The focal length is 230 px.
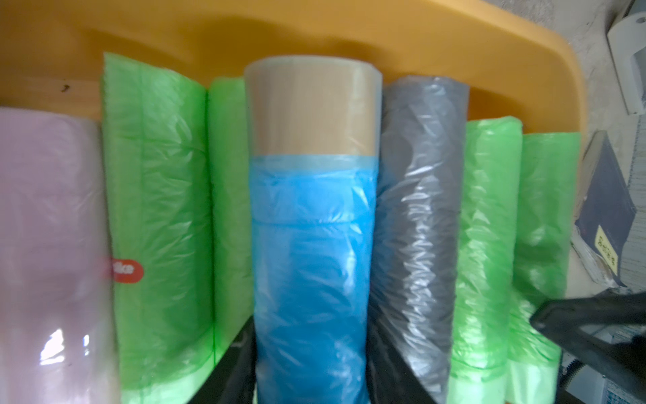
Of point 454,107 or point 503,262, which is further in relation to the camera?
point 503,262

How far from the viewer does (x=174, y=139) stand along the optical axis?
0.089 metres

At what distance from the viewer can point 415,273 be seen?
88 mm

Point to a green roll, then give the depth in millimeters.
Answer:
[157,195], 88 millimeters

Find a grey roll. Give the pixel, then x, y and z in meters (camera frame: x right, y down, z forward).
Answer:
[419, 209], at (0.040, 0.005, 0.085)

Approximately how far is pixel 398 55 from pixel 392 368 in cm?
12.5

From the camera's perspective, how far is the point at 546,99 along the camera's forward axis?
14.2cm

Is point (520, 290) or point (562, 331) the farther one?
point (520, 290)

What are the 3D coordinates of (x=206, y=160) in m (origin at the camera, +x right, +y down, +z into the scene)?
(-0.048, -0.015, 0.102)

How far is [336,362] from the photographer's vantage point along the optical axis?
2.76 inches

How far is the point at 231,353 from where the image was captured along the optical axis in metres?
0.073

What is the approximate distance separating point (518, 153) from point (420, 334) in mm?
87

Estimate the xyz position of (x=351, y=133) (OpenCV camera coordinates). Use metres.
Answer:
(0.011, -0.017, 0.066)

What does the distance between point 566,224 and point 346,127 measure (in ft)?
0.448

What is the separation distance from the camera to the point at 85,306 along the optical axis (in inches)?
3.53

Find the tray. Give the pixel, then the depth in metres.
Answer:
(349, 31), 0.097 metres

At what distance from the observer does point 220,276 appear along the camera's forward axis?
0.105m

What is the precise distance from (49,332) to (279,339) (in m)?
0.089

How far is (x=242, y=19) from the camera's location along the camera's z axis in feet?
0.294
